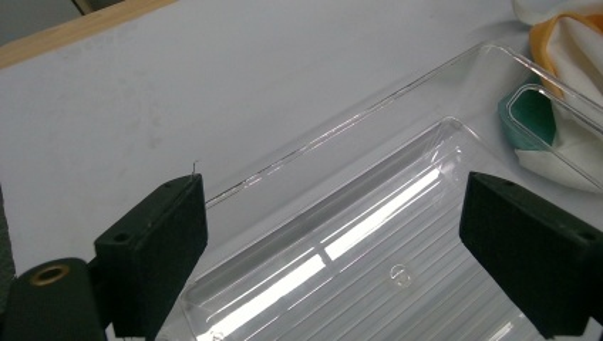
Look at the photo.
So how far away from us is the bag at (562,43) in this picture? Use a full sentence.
From where the picture was taken, the bag at (562,43) is about 20.5 cm away.
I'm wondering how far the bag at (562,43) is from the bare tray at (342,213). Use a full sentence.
In the real scene, the bare tray at (342,213) and the bag at (562,43) are separated by 18.8 cm, point to point.
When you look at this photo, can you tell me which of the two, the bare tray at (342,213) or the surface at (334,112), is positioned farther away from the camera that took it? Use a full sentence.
Between the surface at (334,112) and the bare tray at (342,213), the one that lies farther from the camera is the surface at (334,112).
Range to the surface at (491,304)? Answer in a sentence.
The distance from the camera to the surface at (491,304) comes out to 18.9 cm.
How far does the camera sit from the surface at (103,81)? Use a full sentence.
The range from the camera to the surface at (103,81) is 30.6 cm.
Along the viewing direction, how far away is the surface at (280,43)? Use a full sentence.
The range from the camera to the surface at (280,43) is 32.2 cm.
